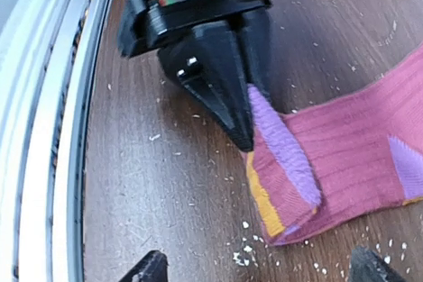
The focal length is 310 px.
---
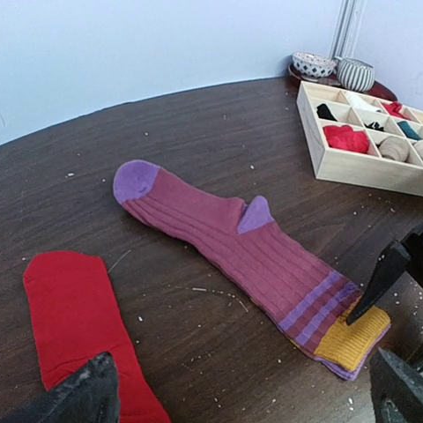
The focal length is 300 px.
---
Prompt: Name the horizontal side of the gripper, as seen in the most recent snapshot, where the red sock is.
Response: left

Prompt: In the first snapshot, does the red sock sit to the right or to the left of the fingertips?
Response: right

